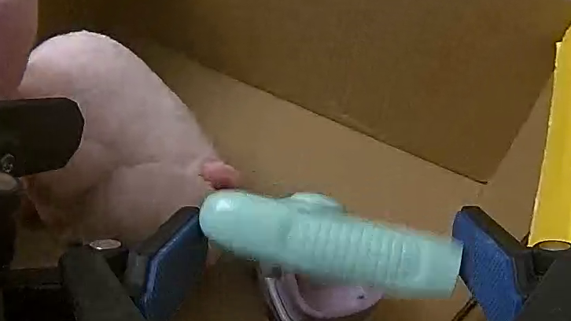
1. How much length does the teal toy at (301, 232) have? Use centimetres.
approximately 6.0 centimetres
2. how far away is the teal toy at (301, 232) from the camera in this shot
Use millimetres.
approximately 127 millimetres
